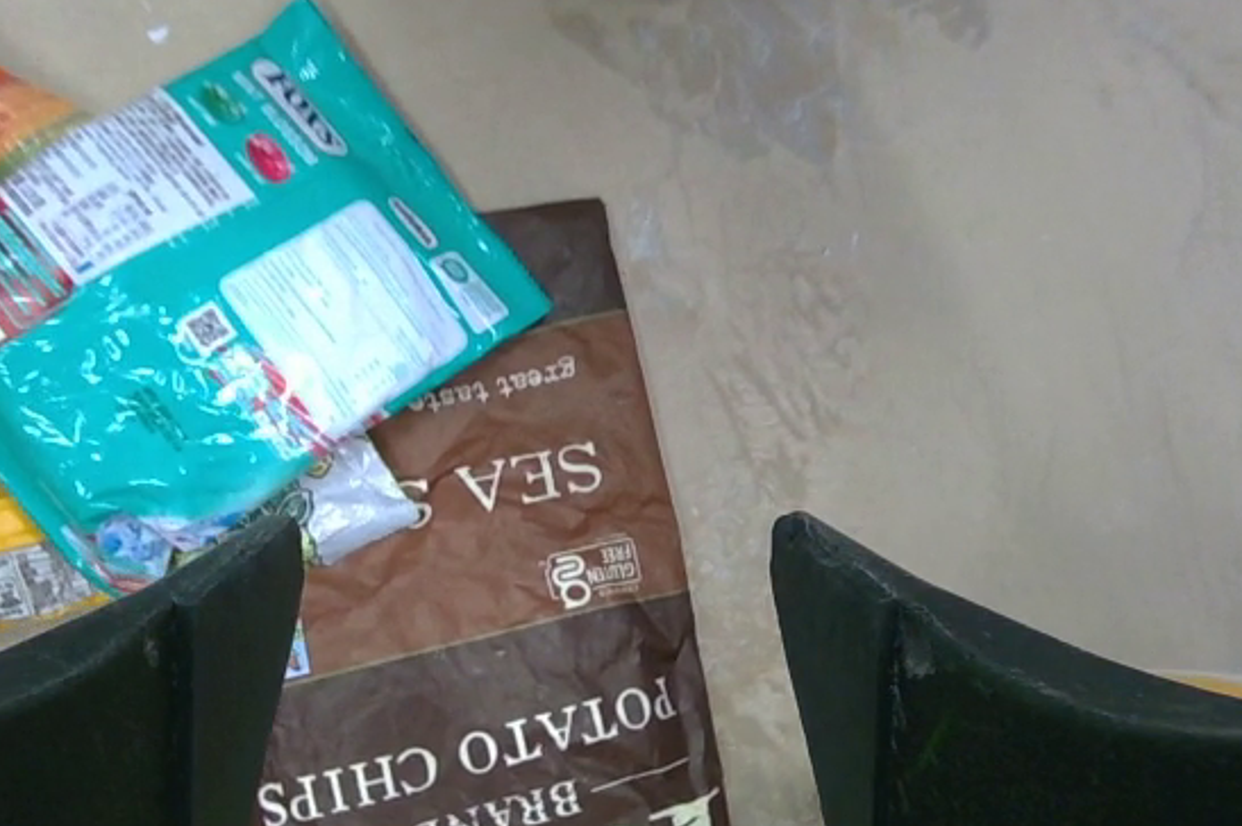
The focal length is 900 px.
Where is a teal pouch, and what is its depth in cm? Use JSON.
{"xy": [237, 266], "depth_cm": 26.9}
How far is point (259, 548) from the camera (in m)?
0.128
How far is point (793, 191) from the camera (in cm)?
33.6
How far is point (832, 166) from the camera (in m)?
0.339
